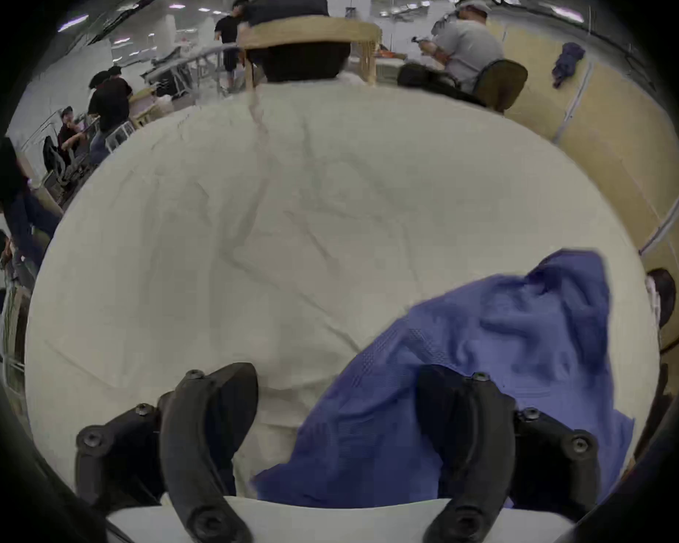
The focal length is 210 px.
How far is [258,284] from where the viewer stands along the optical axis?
0.113 metres

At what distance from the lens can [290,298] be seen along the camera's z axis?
10.9 cm

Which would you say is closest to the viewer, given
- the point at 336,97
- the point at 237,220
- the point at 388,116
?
the point at 237,220

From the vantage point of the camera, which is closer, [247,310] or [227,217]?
[247,310]

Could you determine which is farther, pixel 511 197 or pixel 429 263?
pixel 511 197

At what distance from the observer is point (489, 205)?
15.9cm

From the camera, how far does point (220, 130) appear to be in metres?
0.230

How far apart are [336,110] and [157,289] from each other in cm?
32.7

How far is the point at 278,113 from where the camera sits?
0.256 m

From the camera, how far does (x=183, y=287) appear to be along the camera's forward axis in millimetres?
109

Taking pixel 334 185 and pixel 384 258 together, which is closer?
pixel 384 258

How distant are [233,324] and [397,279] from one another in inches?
3.73

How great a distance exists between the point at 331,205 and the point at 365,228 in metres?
0.031

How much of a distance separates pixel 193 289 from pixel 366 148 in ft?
0.664

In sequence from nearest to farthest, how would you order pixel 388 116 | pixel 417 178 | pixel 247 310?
pixel 247 310 → pixel 417 178 → pixel 388 116

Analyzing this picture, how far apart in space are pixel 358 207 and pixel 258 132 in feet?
0.620

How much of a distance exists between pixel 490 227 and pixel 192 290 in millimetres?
226

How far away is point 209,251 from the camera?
123mm

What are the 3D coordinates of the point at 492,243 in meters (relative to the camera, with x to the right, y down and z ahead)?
(0.120, -0.022, 0.135)

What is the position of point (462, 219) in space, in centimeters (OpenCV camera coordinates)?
(9.9, -4.2, 14.6)

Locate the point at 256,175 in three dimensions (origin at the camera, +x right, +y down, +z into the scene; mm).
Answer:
(-74, -85, 164)

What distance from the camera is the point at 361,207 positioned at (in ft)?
0.477

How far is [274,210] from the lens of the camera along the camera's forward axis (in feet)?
0.466
